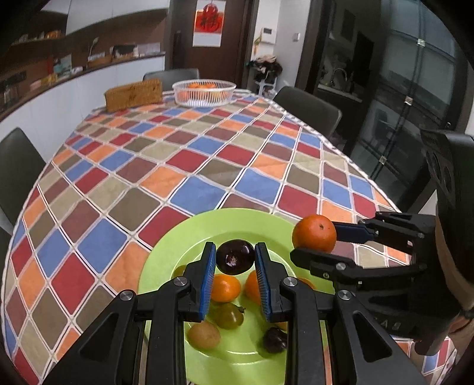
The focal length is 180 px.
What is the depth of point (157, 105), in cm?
60.4
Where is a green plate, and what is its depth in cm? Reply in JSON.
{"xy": [166, 261], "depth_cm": 18.1}
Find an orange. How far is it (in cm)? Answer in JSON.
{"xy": [315, 234], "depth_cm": 13.0}
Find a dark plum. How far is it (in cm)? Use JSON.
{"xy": [235, 257], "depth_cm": 11.7}
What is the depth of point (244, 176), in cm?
32.7
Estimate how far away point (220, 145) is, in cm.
39.9
